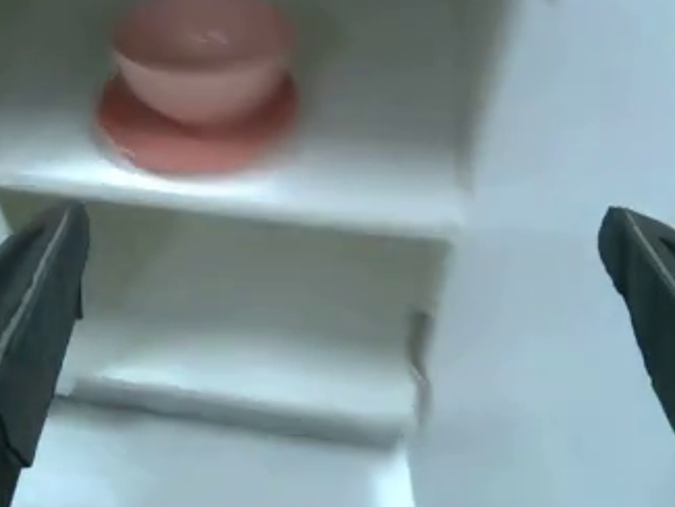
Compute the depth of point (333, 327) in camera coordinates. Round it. 0.76 meters.
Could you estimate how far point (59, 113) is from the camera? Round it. 0.58 meters.
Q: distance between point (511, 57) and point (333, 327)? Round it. 0.43 meters.
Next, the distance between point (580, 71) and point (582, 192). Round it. 0.05 meters.
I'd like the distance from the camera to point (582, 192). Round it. 0.31 meters.
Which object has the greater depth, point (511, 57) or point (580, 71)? Point (511, 57).
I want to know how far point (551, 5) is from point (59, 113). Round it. 0.43 meters.
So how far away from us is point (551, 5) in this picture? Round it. 0.33 meters.
